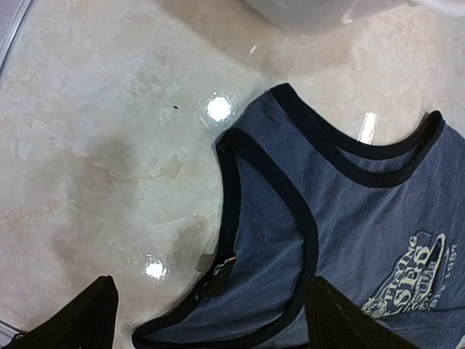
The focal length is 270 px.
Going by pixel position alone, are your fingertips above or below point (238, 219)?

In the picture, the fingertips are below point (238, 219).

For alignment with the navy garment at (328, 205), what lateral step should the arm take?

The left/right gap between the gripper fingers and the navy garment at (328, 205) measures 11.3 cm to the right.

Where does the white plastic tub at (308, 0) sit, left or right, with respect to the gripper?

With respect to the fingers, the white plastic tub at (308, 0) is located on the right.

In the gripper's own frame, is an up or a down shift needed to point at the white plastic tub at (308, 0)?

To aim directly at the white plastic tub at (308, 0), the end effector must shift, in its own frame, up.

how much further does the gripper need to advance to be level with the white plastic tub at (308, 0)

For the fingertips to be even with the white plastic tub at (308, 0), the arm must advance 12.8 cm.

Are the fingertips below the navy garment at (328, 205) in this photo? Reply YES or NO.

YES.

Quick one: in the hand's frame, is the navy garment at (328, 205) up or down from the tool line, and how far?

The up/down offset of the navy garment at (328, 205) from the tool axis, in the gripper's frame, is 5.8 cm down.

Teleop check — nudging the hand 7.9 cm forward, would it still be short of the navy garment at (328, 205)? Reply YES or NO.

YES

